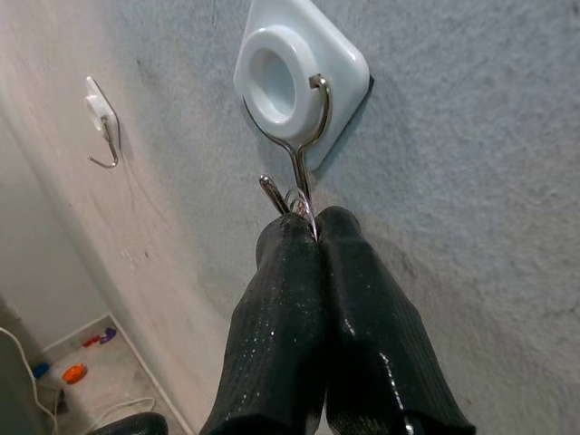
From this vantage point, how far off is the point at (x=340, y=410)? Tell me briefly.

The range from the camera to the point at (x=340, y=410) is 2.5 in.

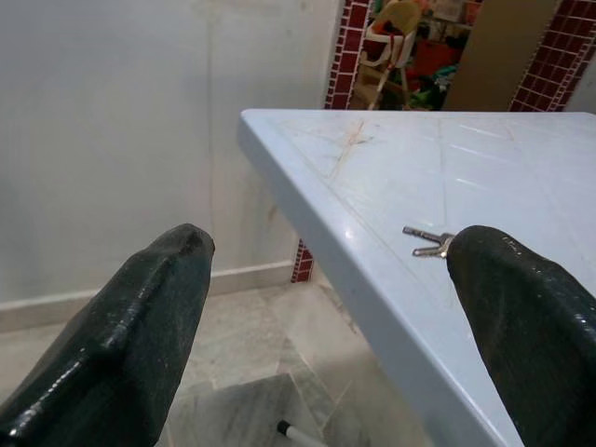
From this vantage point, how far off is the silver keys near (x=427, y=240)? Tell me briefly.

The range from the camera to the silver keys near (x=427, y=240) is 11.2 in.

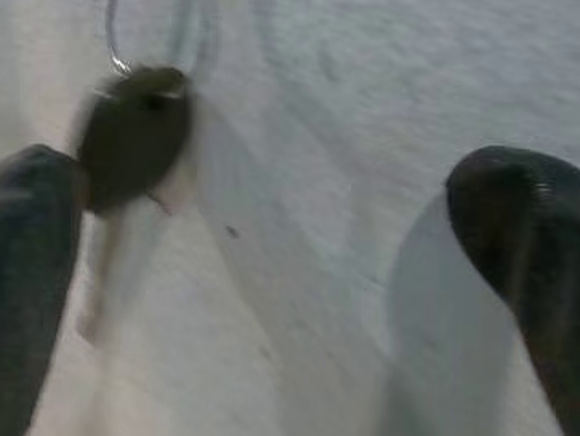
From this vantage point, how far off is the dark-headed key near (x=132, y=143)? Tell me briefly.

The range from the camera to the dark-headed key near (x=132, y=143) is 5.5 in.

